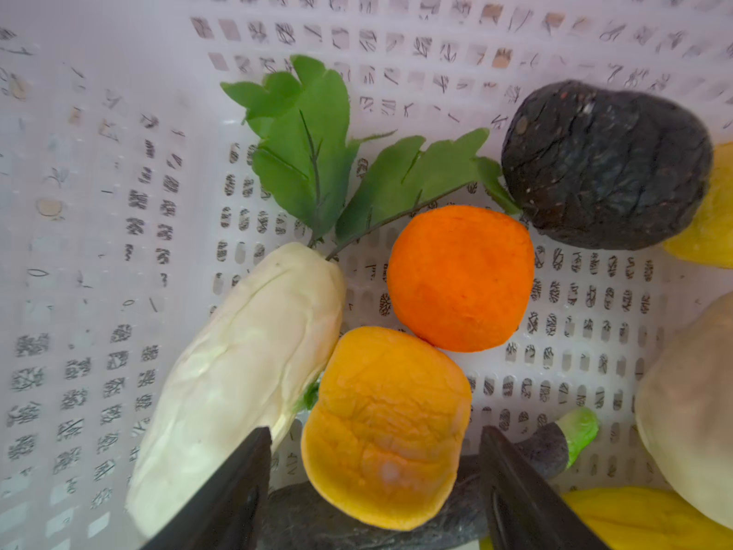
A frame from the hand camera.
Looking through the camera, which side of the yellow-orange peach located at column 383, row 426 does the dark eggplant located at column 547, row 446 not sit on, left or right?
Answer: Left
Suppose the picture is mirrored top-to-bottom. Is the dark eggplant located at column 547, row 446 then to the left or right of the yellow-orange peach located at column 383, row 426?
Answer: Right
